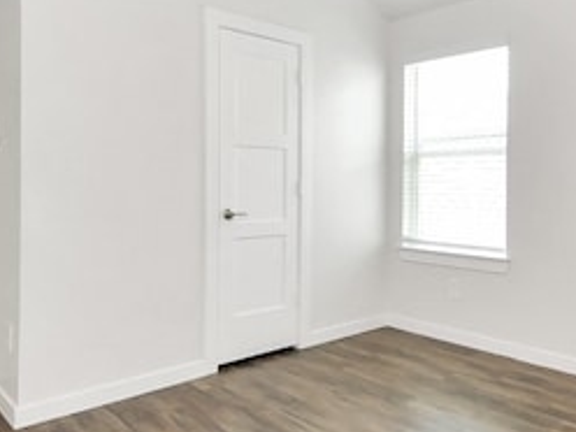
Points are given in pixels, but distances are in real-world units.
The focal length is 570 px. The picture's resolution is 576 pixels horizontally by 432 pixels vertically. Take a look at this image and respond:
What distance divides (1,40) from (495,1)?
2.89 m

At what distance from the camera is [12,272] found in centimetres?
289

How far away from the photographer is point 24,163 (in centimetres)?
280

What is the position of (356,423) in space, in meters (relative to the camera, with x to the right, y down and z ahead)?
(0.35, 0.97, 2.71)

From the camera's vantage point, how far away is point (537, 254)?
3377mm

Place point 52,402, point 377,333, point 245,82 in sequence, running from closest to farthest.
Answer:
point 52,402
point 245,82
point 377,333

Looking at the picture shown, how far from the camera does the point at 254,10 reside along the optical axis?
11.7 feet

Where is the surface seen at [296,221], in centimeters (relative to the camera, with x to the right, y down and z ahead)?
(9, 3, 384)

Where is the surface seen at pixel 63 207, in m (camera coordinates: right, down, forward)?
(-1.04, -0.05, 2.91)

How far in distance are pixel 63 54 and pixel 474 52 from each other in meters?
2.52

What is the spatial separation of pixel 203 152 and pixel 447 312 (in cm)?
202

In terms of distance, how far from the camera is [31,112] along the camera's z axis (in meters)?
2.80

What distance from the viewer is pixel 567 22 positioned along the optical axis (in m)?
3.14

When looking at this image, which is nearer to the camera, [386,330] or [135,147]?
[135,147]

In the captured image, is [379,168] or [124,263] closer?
[124,263]

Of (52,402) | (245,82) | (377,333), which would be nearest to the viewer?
(52,402)

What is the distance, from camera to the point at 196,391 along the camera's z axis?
10.5 feet

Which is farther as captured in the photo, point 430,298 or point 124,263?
point 430,298

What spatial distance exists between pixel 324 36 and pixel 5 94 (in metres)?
2.00

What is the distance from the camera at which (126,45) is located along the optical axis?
10.0 feet

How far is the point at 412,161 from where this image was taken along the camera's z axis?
4.23 metres

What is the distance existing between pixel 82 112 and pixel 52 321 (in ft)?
3.32

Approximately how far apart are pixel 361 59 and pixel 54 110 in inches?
87.0
